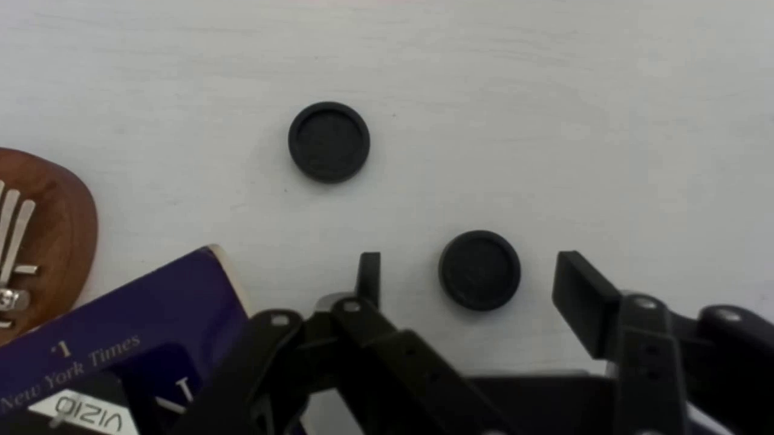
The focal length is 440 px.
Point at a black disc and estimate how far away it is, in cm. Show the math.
Position in the image: (329, 139)
Opposite edges: (288, 142), (369, 142)
Span in the image = 369 - 288 = 81 px
Real span ≈ 3.0 cm
Distance = focal length · real span / span in the image = 440 · 3.0 / 81 = 16.3 cm
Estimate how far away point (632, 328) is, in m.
0.104
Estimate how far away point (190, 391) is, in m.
0.128
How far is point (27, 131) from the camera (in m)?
0.164
